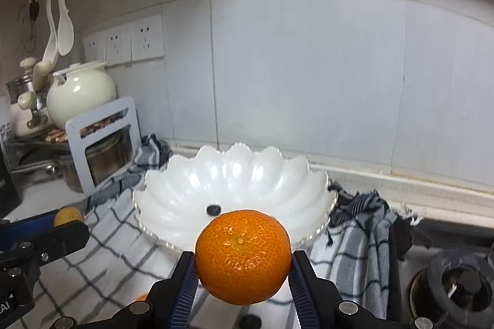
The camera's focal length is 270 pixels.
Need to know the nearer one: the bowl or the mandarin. The mandarin.
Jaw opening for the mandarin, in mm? 43 mm.
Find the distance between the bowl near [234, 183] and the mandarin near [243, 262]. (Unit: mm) 375 mm.
